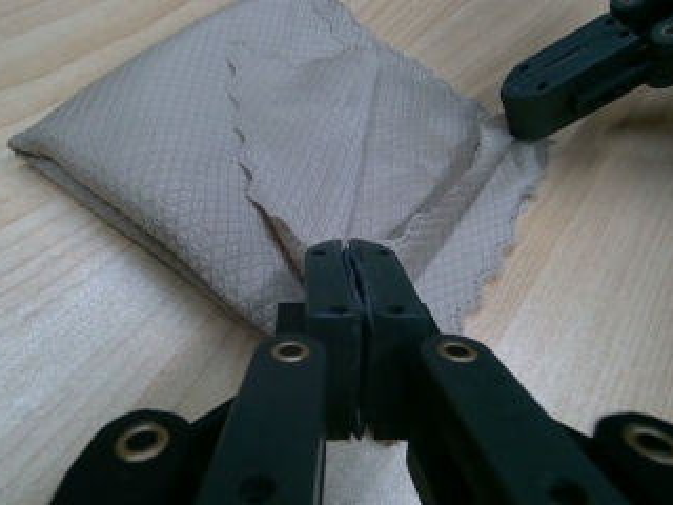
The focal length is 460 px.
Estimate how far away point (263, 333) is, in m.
0.100
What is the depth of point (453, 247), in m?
0.133
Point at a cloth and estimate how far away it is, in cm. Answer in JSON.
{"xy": [268, 142], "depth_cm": 12.6}
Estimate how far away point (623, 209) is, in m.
0.171
